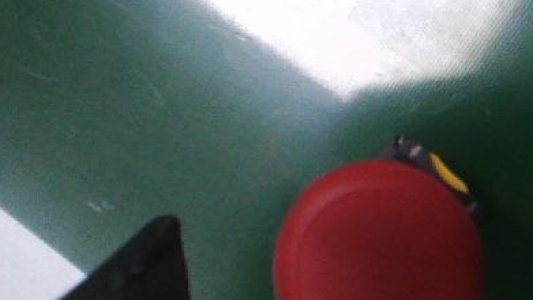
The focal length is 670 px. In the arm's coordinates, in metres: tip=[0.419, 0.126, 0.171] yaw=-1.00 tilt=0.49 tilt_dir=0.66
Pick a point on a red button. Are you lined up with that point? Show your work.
Red button: pixel (378, 257)
Spot straight below the gripper: (374, 250)
Error right in the picture ≈ 0.000 m
Error up in the picture ≈ -0.001 m
Picture right, in the arm's axes = (cos(yaw), sin(yaw)) = (cos(-1.00), sin(-1.00)) = (0.540, -0.841)
Picture up, in the arm's axes = (-sin(yaw), cos(yaw)) = (0.841, 0.540)
Move = error right × picture right + error up × picture up = 0.000 × (0.540, -0.841) + (-0.001) × (0.841, 0.540) = (-0.001, -0.001) m
Target = tip + move = (0.419, 0.126) + (-0.001, -0.001) = (0.418, 0.125) m
Distance to move = √((-0.001)² + (-0.001)²) = 0.001 m
Lined up (within 0.02 m)? 0.001 < 0.02, so yes
